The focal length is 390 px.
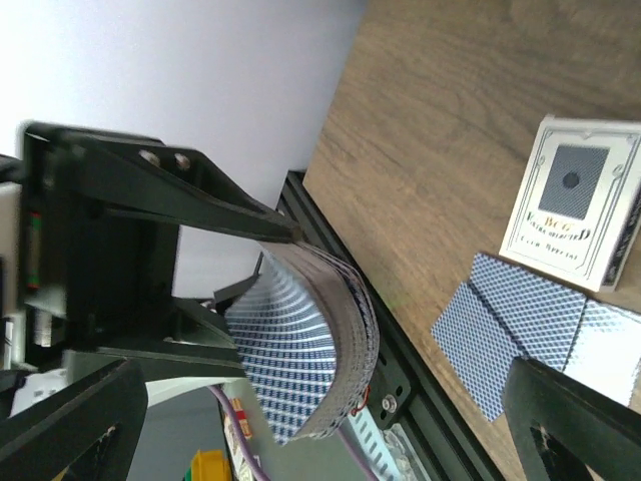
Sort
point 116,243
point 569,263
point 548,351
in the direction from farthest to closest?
point 548,351 → point 569,263 → point 116,243

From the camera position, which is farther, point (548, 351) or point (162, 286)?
point (548, 351)

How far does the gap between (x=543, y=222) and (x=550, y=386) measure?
0.189m

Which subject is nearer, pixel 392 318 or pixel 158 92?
pixel 392 318

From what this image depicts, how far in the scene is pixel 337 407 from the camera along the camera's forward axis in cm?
11.9

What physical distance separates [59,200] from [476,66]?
31.0cm

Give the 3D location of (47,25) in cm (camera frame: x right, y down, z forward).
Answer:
(-29.5, -23.4, 42.1)

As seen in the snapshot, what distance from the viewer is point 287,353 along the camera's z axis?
0.126 metres

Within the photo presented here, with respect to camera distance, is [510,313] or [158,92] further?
[158,92]

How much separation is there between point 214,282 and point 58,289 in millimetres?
594

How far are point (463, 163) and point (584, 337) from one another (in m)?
0.156

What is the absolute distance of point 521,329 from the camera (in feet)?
0.858

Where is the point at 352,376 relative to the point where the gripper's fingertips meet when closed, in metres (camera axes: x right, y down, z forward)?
(0.009, 0.007, 0.023)

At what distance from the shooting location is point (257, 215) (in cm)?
14.2

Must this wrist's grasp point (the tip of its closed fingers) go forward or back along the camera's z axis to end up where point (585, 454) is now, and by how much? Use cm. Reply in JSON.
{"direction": "back", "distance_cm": 2.8}

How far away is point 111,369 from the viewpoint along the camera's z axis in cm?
8.3

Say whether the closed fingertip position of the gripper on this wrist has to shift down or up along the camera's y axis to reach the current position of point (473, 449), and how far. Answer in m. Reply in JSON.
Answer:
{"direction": "down", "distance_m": 0.121}

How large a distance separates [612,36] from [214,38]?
419 millimetres

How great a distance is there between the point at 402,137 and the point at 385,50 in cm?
11.2

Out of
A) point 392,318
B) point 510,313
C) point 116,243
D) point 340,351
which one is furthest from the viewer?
point 392,318

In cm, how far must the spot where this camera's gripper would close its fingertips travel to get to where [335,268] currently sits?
3.5

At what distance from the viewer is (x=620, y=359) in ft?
0.691

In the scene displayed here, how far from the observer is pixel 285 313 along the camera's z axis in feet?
0.422

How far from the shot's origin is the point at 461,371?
30.5 centimetres

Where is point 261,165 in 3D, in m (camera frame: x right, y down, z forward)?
(-0.089, -0.117, 0.614)

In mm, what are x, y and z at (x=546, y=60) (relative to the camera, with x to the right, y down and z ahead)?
(154, -122, 262)

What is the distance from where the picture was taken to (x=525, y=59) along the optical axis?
0.906 feet
